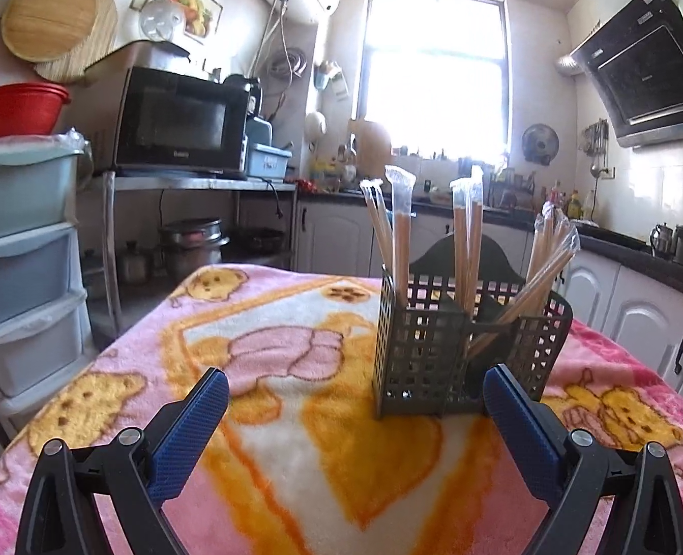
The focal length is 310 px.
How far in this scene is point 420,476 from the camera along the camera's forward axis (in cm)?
19.1

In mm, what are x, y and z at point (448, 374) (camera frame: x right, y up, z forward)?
(91, -83, 249)

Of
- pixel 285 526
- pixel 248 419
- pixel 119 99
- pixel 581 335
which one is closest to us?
pixel 285 526

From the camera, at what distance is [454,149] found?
6.519 feet

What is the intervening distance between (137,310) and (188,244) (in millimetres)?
274

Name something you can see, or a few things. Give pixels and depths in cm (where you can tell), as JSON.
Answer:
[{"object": "dark mesh caddy", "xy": [458, 355]}, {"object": "pink bear-print blanket", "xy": [301, 447], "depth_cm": 21.6}]

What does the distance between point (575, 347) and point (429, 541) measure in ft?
1.42

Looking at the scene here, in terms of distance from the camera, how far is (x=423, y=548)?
13.0cm

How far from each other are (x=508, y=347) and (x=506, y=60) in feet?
8.36

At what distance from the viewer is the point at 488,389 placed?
10.2 cm

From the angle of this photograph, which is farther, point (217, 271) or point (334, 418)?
point (217, 271)

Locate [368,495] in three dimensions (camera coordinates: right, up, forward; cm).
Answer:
(1.8, -14.7, 17.4)

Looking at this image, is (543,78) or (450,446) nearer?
(450,446)

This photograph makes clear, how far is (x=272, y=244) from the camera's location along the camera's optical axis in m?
1.51

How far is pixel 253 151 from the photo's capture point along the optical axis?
123.9 cm

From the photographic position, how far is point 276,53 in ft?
5.13

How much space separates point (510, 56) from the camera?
1.66 metres

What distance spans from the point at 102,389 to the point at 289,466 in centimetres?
20.8
